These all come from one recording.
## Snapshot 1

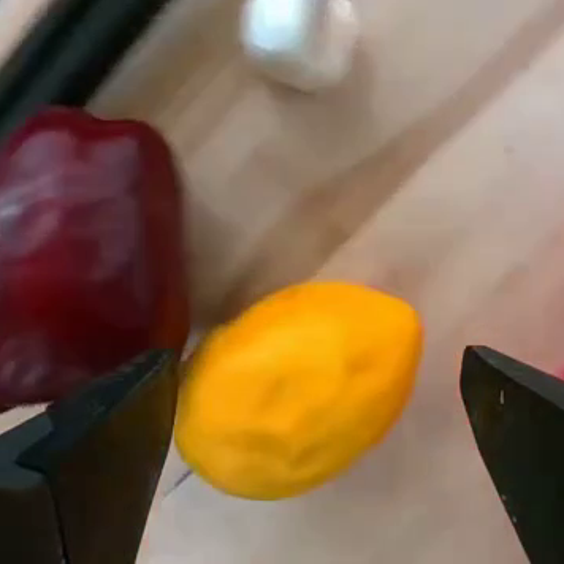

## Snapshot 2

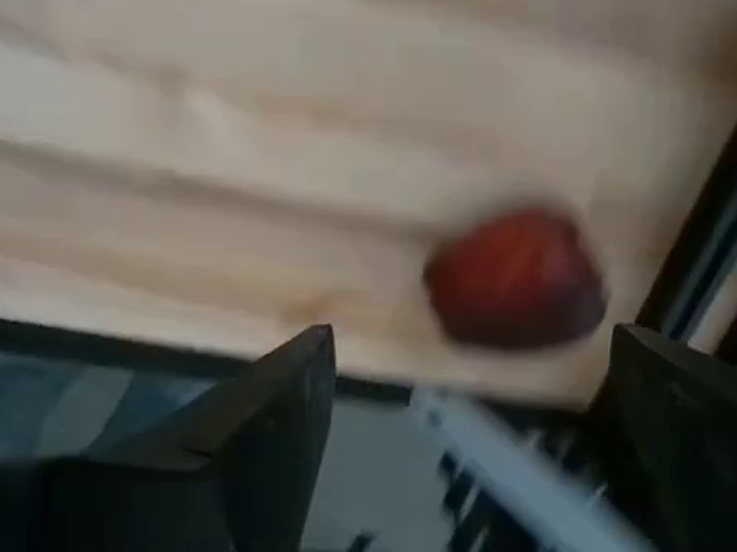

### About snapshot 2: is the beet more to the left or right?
right

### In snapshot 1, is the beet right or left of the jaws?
left

